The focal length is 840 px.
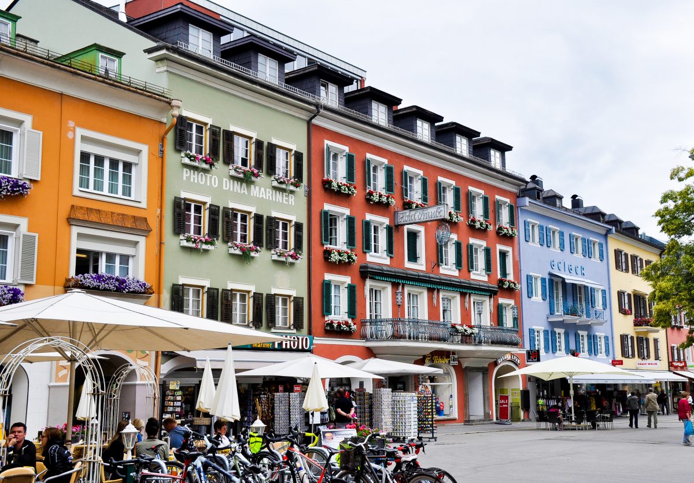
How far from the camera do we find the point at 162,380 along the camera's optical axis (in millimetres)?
25938

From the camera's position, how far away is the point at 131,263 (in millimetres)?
24797

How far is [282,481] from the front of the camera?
12.7 m

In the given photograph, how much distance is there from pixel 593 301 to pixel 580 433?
69.2ft

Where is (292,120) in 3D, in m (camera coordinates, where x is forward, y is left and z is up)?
(31.41, 2.04, 4.53)

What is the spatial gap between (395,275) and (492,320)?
28.0ft

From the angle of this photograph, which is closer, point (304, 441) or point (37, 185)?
point (304, 441)

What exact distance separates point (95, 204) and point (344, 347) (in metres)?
12.1

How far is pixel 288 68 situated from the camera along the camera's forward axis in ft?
134

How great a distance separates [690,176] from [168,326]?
28981 millimetres

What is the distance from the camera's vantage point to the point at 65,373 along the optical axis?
73.8ft

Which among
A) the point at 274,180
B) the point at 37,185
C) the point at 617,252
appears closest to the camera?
the point at 37,185

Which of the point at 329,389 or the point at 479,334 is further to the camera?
the point at 479,334

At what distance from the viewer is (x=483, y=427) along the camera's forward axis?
36.4 metres

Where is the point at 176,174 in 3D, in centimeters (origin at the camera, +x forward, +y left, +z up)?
(2656, 538, 210)

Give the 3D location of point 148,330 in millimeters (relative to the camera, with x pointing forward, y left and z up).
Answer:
(13164, 3099, -1394)

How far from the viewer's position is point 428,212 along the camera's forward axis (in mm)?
34562

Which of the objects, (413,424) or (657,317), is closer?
(413,424)

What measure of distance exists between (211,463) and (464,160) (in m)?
30.7

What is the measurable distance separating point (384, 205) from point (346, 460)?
24.3m

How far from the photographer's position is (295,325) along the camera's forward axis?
98.6 ft

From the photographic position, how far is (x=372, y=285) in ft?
113

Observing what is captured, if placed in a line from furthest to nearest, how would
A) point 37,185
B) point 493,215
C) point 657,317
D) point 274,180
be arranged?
point 493,215 → point 657,317 → point 274,180 → point 37,185
